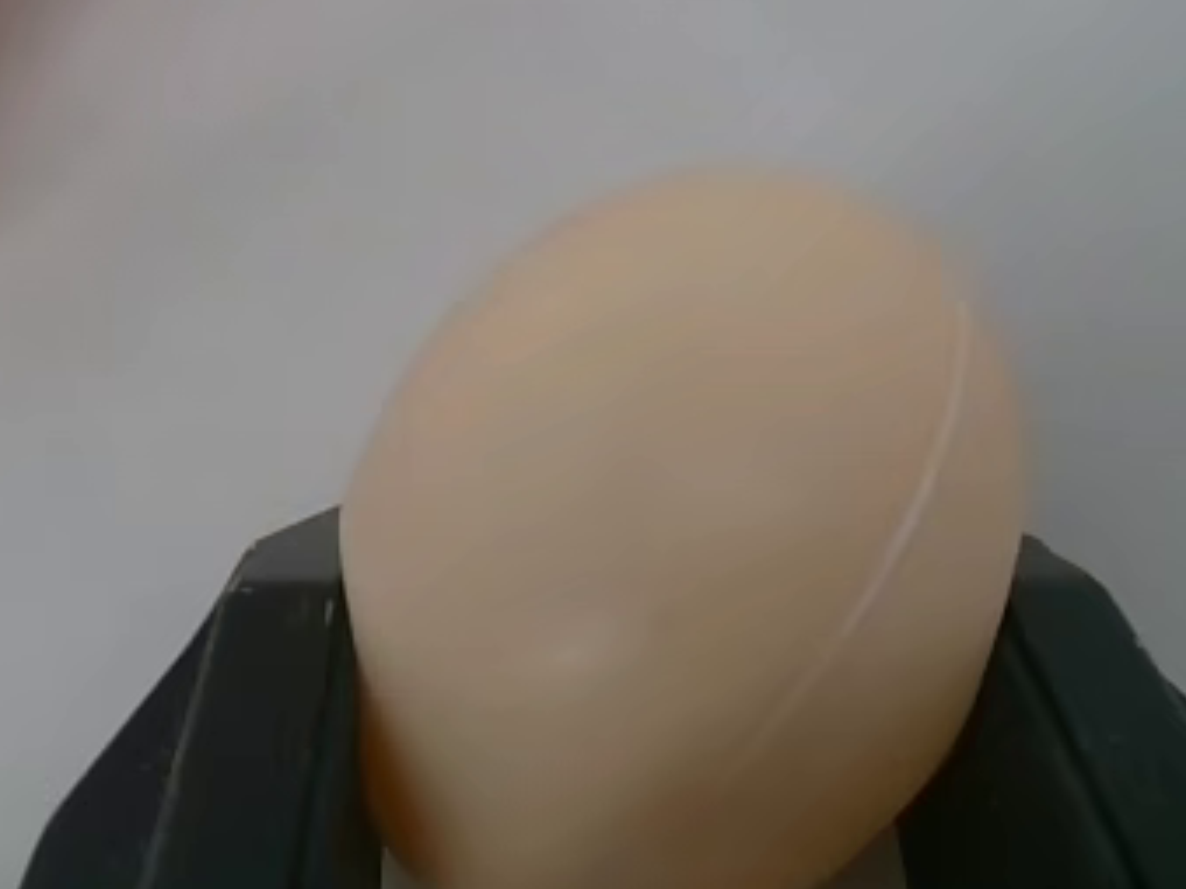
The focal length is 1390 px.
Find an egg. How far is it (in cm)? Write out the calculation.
Location: (683, 512)
Edge pixels: (346, 597), (1018, 528)
Size in the image = sqrt((1018 - 346)^2 + (597 - 528)^2) = 676 px
Real size ≈ 3.6 cm
Depth = focal length * real size / size in the image = 1390 * 3.6 / 676 = 7.4 cm
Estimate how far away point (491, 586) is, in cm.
7.0
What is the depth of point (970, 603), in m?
0.07
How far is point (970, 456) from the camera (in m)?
0.07
